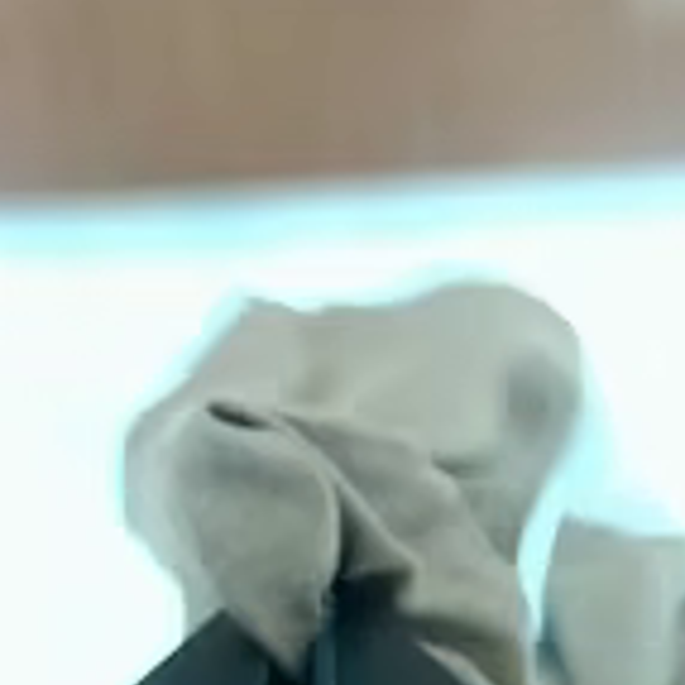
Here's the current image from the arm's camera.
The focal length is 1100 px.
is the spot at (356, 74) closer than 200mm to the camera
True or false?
false

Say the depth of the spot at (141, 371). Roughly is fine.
486mm

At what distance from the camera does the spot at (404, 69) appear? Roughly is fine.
520mm

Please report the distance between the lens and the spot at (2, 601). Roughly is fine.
458mm

